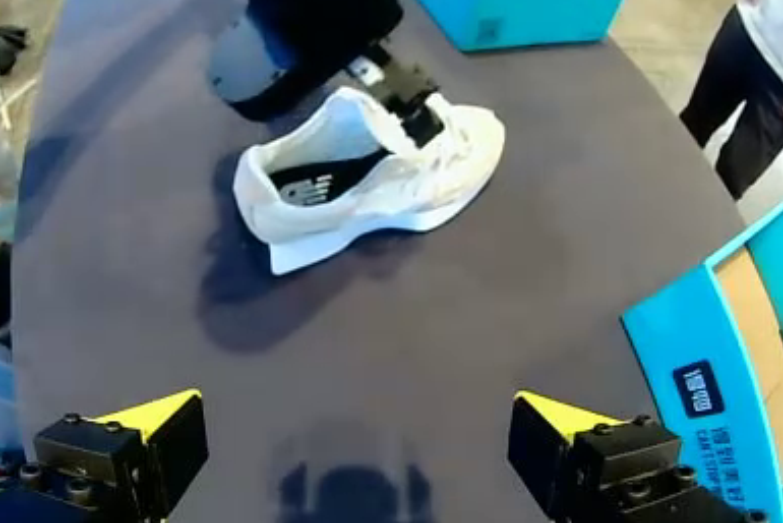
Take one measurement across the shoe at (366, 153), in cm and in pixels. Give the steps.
Real size: about 13.4 cm
Edges: (347, 88), (389, 229)
Size in the image = sqrt((389 - 347)^2 + (229 - 88)^2) = 147 px
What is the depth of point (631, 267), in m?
0.42
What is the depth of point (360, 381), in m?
0.36
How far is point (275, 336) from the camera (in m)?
0.38
